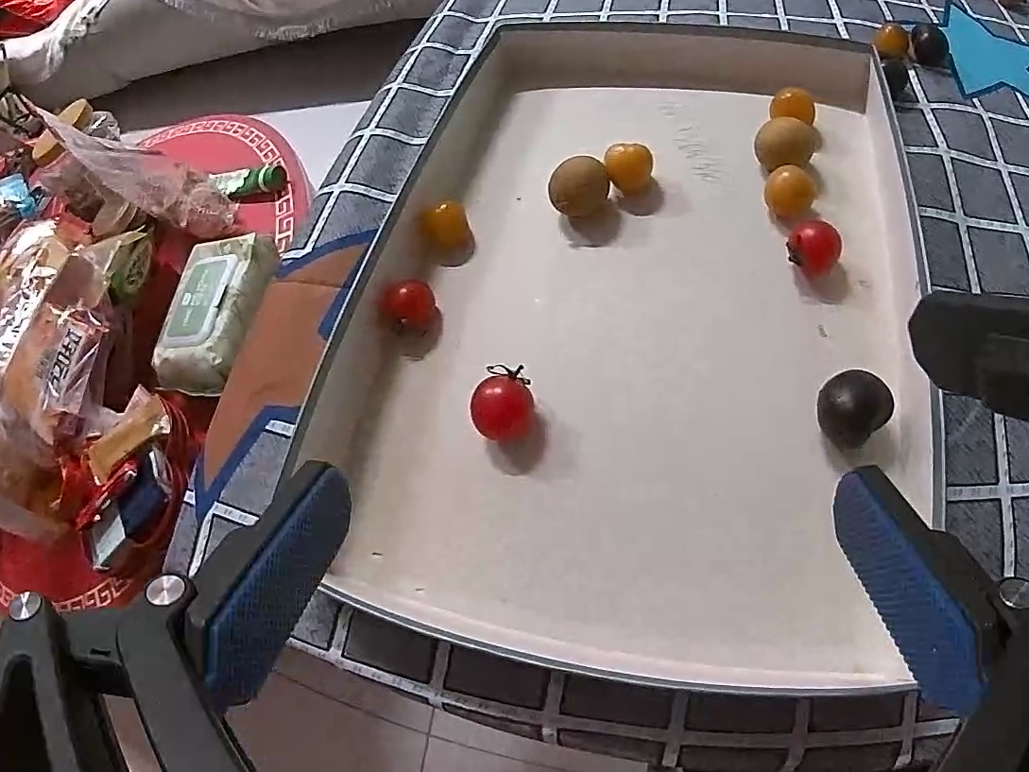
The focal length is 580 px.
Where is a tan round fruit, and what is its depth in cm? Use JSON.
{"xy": [580, 183], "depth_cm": 24.2}
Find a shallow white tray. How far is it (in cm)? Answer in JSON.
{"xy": [659, 538], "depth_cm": 17.9}
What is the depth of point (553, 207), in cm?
26.0
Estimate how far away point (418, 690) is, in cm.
15.6
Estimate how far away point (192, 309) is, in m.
0.437
